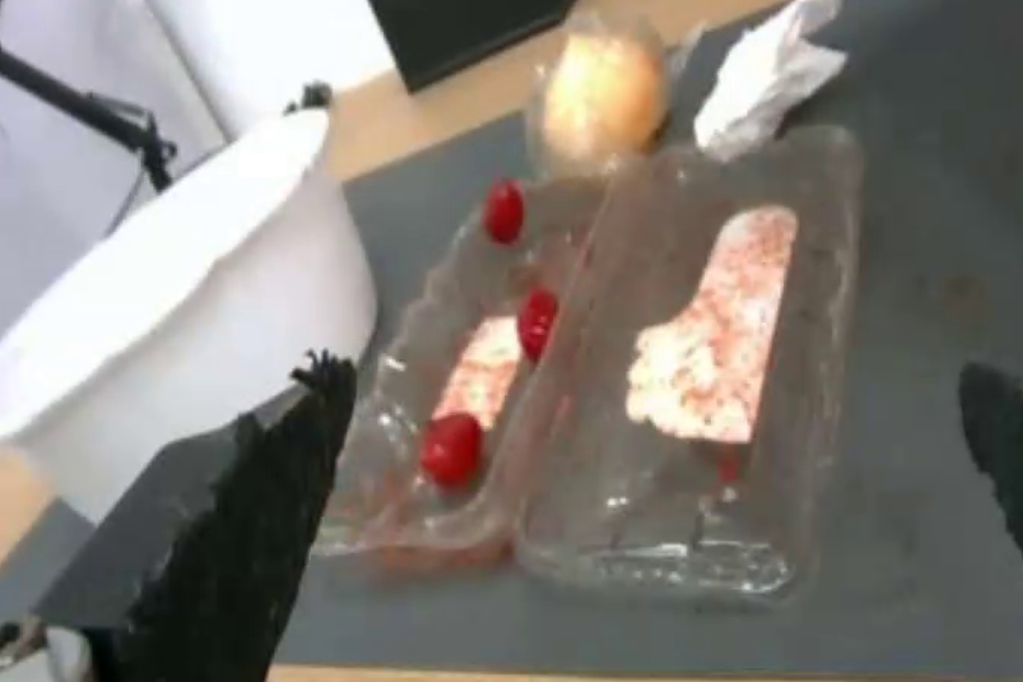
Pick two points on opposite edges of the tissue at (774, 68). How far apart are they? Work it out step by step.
True size ≈ 10.3 cm
Edge pixels: (697, 144), (839, 5)
Apparent size = √((839 − 697)² + (144 − 5)²) = 199 px
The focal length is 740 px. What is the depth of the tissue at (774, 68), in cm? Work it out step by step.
Distance = focal length × true size / apparent size = 740 × 10.3 / 199 = 38.3 cm
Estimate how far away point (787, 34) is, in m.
0.389
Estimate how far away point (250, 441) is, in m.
0.095
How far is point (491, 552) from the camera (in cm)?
28.4
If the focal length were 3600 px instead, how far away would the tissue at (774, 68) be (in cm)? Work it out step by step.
Distance = focal length × true size / apparent size = 3600 × 10.3 / 199 = 186.3 cm
